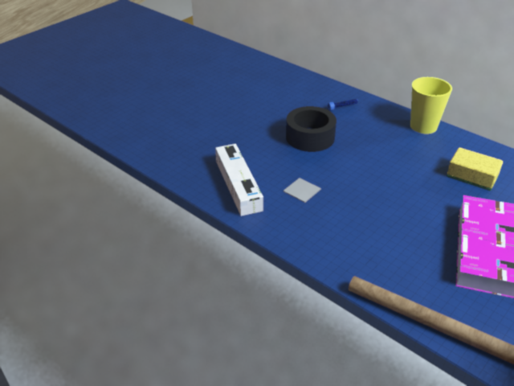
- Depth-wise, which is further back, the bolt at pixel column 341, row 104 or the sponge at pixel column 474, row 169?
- the bolt
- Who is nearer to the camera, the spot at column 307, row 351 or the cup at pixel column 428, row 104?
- the cup at pixel column 428, row 104
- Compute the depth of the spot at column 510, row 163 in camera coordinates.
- 1.20 m
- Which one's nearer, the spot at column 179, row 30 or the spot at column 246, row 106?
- the spot at column 246, row 106
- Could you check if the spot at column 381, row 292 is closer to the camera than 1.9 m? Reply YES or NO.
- YES
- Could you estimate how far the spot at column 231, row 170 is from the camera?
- 1.13 m
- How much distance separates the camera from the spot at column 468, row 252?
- 0.96 m
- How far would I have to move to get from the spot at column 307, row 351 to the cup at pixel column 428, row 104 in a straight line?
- 1.01 m
